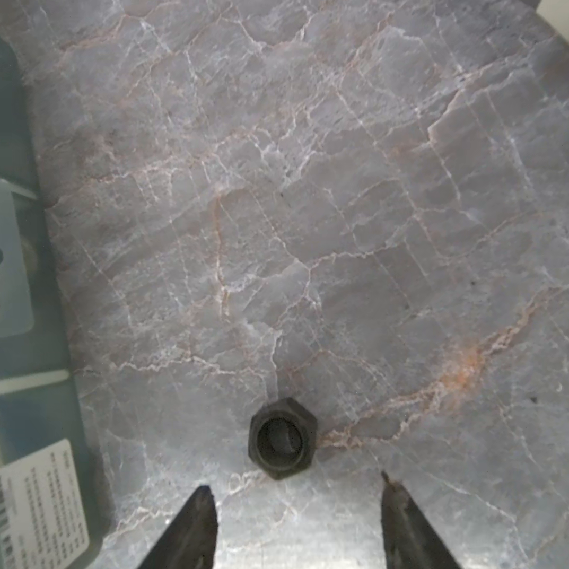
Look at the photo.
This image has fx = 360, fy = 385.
From the image, the width of the black nut is estimated at 2.3 cm.
Along the camera's viewing axis, the black nut is 12.4 cm out.
